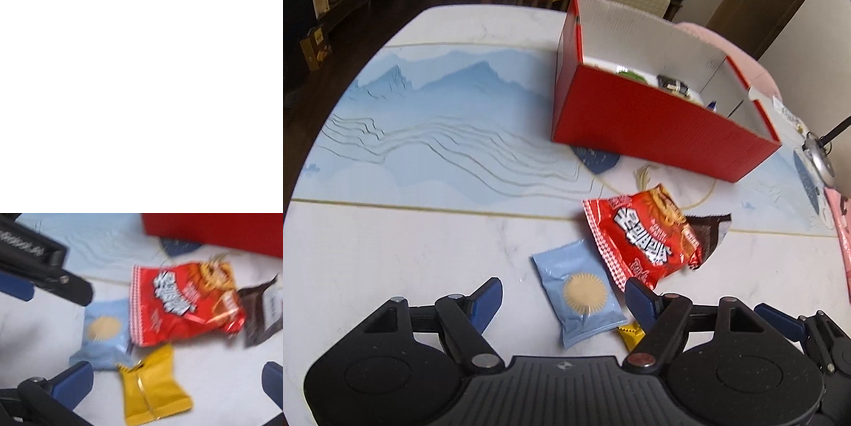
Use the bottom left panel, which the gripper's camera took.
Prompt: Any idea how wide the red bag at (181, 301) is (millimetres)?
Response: Roughly 105 millimetres.

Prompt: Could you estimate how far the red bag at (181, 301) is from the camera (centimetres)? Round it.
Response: Roughly 25 centimetres.

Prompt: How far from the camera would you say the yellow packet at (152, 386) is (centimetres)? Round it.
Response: Roughly 20 centimetres.

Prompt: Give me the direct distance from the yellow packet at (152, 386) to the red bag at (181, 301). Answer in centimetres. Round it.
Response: Roughly 8 centimetres.

